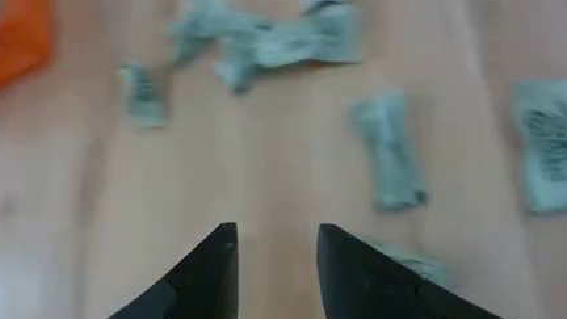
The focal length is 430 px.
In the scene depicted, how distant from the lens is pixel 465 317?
0.209 ft

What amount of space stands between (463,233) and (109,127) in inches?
8.58

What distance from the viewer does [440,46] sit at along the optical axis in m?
0.233

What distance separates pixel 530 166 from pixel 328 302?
145 mm

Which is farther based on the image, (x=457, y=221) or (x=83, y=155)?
(x=83, y=155)

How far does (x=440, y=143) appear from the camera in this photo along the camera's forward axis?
21.6cm

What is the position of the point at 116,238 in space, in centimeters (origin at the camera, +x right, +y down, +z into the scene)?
(-10.0, 4.7, 24.4)

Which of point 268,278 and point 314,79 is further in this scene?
point 314,79

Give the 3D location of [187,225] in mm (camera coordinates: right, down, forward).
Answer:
(-55, 37, 235)

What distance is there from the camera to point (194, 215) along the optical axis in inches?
9.30

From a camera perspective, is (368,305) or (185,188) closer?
(368,305)

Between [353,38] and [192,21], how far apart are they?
0.107 metres

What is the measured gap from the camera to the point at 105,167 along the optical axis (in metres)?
0.265

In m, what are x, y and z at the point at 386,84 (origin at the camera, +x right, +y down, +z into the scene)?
(0.054, -0.040, 0.234)

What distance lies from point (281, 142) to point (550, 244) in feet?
0.431

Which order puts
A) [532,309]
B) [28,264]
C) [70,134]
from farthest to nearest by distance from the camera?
[70,134]
[28,264]
[532,309]

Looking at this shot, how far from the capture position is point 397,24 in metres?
0.244

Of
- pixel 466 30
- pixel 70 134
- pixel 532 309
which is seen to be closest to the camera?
pixel 532 309

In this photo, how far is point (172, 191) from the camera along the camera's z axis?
0.806ft

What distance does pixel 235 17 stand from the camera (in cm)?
27.0

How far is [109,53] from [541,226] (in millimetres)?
280

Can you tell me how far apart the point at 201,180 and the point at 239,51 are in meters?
0.081

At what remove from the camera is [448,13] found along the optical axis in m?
0.239
